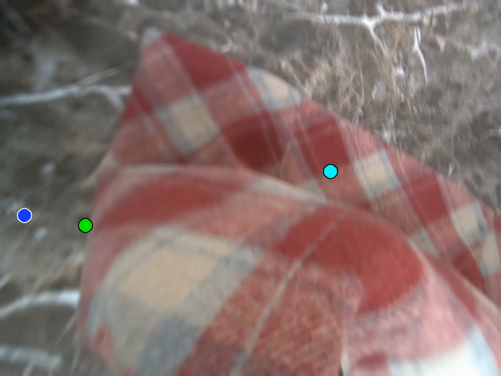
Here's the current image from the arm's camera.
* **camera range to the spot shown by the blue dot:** 263 mm
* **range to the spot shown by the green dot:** 265 mm
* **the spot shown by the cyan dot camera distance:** 286 mm
